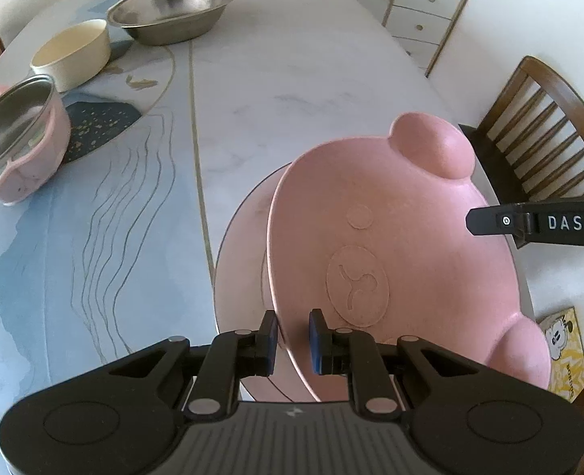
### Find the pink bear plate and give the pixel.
(377,234)

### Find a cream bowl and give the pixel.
(72,55)

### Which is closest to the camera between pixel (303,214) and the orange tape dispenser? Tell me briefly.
I can't answer that: there isn't an orange tape dispenser in the photo.

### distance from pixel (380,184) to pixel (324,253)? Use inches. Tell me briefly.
Around 2.7 inches, point to point.

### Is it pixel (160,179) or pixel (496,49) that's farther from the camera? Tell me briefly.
It's pixel (496,49).

